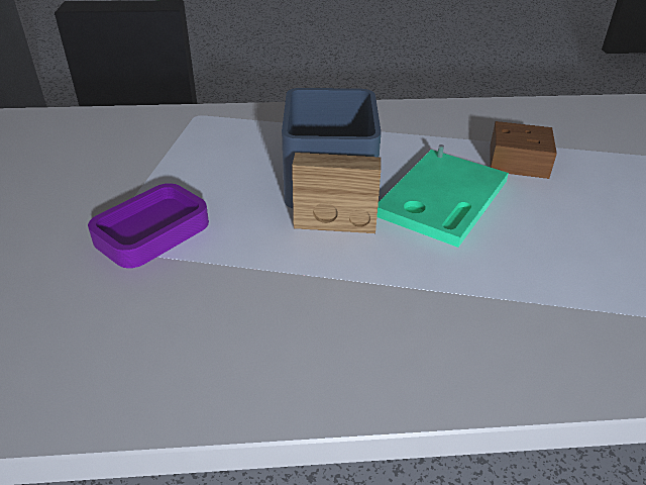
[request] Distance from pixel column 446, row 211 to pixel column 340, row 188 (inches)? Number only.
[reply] 4
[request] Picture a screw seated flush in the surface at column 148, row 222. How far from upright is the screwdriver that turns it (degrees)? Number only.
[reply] 0
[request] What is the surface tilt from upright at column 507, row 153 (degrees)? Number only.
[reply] 1
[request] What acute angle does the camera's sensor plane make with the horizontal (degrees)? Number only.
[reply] 51
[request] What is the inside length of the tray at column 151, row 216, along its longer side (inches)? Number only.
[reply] 3
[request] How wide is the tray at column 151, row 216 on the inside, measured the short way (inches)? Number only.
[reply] 2
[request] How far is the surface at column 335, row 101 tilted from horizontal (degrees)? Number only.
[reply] 90
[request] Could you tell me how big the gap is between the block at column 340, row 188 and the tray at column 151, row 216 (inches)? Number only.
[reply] 3
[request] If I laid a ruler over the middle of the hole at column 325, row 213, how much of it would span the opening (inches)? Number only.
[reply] 1
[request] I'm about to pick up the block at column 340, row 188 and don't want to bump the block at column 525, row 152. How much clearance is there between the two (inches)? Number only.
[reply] 6
